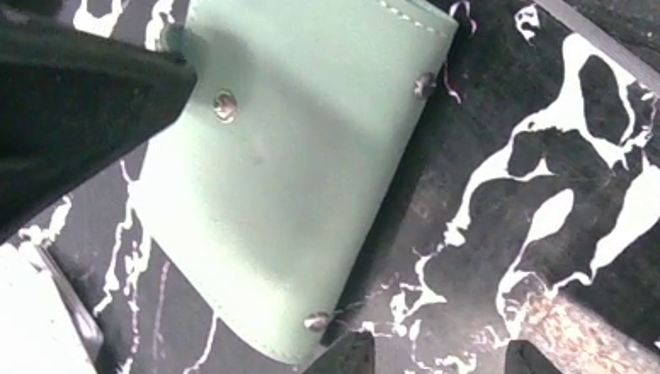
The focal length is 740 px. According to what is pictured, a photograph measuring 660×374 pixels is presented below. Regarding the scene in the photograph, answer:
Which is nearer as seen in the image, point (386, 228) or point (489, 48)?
point (489, 48)

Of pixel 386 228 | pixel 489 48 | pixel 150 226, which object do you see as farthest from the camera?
pixel 150 226

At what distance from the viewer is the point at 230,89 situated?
20.6 cm

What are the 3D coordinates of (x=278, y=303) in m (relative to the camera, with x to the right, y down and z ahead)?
(-0.013, 0.032, 0.203)

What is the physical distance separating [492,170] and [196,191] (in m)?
0.091

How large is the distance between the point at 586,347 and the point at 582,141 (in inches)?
1.80

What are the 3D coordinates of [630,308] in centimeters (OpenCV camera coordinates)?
(6.4, 2.6, 14.8)

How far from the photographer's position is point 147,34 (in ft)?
0.845

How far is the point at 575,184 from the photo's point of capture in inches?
6.06

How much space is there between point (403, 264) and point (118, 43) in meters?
0.085

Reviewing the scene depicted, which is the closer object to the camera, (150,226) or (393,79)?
(393,79)

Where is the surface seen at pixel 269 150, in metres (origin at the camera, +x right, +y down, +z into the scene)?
(-0.015, -0.009, 0.199)

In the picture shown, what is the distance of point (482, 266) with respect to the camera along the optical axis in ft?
0.570

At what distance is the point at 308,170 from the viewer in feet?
0.625

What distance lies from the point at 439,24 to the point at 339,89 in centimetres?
2.9

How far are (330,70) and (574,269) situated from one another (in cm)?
7.4

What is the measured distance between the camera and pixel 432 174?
18.1 centimetres

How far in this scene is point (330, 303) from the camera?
0.200 meters

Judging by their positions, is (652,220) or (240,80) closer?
(652,220)

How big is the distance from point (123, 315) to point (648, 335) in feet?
0.679

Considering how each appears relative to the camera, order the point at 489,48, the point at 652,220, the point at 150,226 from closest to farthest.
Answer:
the point at 652,220
the point at 489,48
the point at 150,226

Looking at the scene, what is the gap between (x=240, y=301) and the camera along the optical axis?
0.693 feet

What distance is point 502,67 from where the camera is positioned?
16.4 centimetres
